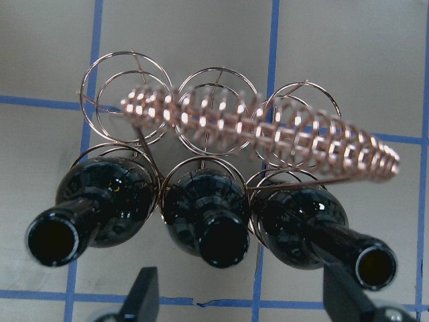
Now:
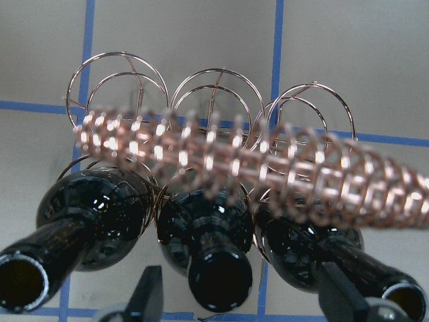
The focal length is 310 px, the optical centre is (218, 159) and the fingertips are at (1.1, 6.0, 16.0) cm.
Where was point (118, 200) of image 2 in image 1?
[129, 183]
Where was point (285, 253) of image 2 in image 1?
[278, 233]
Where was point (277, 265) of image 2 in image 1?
[272, 246]
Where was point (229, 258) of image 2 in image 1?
[230, 222]
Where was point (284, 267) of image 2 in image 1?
[278, 246]
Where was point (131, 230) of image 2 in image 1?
[140, 211]
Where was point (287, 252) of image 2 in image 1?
[280, 233]
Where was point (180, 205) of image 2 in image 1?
[184, 189]
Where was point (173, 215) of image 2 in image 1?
[178, 197]
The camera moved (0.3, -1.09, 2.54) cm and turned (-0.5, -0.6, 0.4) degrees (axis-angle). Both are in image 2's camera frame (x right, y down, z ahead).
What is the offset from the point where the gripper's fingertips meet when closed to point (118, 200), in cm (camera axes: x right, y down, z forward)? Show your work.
Same point in image 1: (129, 183)
Lens distortion: small
With the camera's turn undone = (129, 183) rotated by (0.5, 0.6, -0.4) degrees = (133, 181)
Disparity in y = 181 - 200 = -19 px
Pixels from centre = 181 - 159 = 22 px
Depth = (focal length * move down - pixels from centre * move ahead) / disparity = (310 * (-1.09) - 22 * 2.54) / (-19) = (-337.9 - 55.88) / (-19) = -393.78 / (-19) = 20.7 cm
Right of the camera = (x - centre x) * depth / focal length = (118 - 218) * 20.7 / 310 = -6.7 cm
Down from the camera = (y - centre y) * depth / focal length = (200 - 159) * 20.7 / 310 = 2.7 cm
From the fingertips = (right, down, depth) - fingertips = (-6.7, 2.7, 20.7) - (1.1, 6.0, 16.0) = (-7.8, -3.3, 4.7) cm
Is that point where the fingertips would close? no
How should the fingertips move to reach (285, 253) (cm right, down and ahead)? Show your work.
Same point in image 1: (278, 233)
Lens distortion: small
With the camera's turn undone = (278, 233) rotated by (0.5, 0.6, -0.4) degrees = (282, 230)
Disparity in y = 230 - 253 = -23 px
Pixels from centre = 230 - 159 = 71 px
Depth = (focal length * move down - pixels from centre * move ahead) / disparity = (310 * (-1.09) - 71 * 2.54) / (-23) = (-337.9 - 180.34) / (-23) = -518.24 / (-23) = 22.5 cm
Right of the camera = (x - centre x) * depth / focal length = (285 - 218) * 22.5 / 310 = 4.9 cm
Down from the camera = (y - centre y) * depth / focal length = (253 - 159) * 22.5 / 310 = 6.8 cm
From the fingertips = (right, down, depth) - fingertips = (4.9, 6.8, 22.5) - (1.1, 6.0, 16.0) = (3.8, 0.8, 6.5) cm
Is that point where the fingertips would close? no
